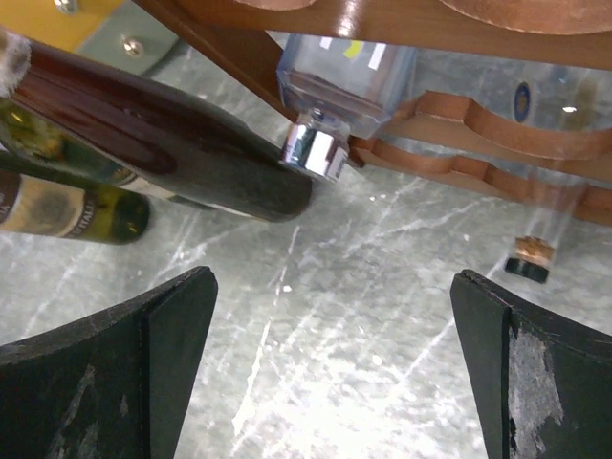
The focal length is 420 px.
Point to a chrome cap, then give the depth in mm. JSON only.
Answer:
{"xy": [318, 148], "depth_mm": 212}

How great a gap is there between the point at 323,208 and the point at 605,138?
261mm

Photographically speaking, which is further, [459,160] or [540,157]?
[459,160]

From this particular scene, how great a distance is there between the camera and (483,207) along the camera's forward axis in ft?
1.096

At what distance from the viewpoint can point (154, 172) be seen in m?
0.286

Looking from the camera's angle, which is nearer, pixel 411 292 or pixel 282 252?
pixel 411 292

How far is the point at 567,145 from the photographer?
0.194 meters

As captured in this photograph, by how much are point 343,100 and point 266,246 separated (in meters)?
0.253

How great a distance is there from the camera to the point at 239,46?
0.736 feet

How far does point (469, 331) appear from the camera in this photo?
0.124 meters

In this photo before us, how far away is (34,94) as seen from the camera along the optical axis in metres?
0.219

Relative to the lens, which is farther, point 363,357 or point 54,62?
point 363,357

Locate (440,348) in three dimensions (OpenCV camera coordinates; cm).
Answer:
(11.1, 9.8, 33.3)

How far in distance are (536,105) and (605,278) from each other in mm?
139

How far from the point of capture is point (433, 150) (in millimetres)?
358

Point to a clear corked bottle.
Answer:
(529,258)

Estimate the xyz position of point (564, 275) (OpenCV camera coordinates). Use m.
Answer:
(0.198, 0.036, 0.297)

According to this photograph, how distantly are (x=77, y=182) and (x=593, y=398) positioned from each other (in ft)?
1.565

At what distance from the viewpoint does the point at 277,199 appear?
0.376 metres
